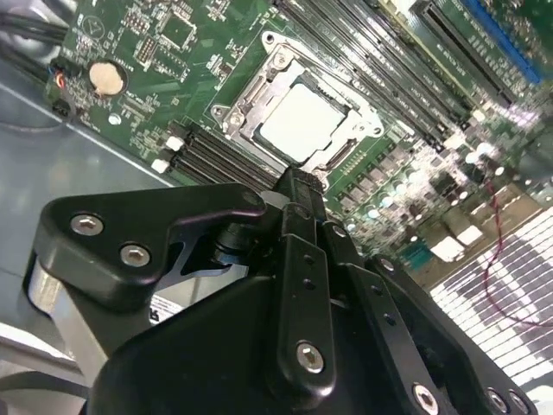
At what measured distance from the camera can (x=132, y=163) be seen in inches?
9.61

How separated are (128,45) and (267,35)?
85 mm

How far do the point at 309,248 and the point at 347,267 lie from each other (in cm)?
1.4

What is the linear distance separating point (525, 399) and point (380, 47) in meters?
0.191

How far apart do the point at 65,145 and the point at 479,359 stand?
23.7cm

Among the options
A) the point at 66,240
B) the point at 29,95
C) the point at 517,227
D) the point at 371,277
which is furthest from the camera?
the point at 517,227

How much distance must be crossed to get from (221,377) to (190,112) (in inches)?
7.90

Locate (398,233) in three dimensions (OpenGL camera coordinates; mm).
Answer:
(106, -24, -294)

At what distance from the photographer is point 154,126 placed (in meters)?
0.237

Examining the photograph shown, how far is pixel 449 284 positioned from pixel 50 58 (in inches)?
13.09

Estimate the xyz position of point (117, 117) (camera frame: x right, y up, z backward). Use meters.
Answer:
(-0.107, 0.060, -0.232)

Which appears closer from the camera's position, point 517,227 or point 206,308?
point 206,308

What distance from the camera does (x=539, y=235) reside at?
296 mm

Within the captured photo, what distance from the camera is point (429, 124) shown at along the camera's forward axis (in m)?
0.238

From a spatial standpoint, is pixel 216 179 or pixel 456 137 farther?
pixel 216 179

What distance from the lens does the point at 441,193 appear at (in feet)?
0.872

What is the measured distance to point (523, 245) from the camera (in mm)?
302

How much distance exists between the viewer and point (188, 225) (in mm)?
92

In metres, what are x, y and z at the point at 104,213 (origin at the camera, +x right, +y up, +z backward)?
(-0.039, -0.002, -0.078)

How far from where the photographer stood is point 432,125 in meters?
0.237

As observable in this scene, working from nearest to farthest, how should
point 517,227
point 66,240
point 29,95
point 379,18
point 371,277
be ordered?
point 66,240 < point 371,277 < point 379,18 < point 29,95 < point 517,227

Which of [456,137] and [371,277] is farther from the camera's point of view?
[456,137]

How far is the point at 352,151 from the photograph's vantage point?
24.3cm
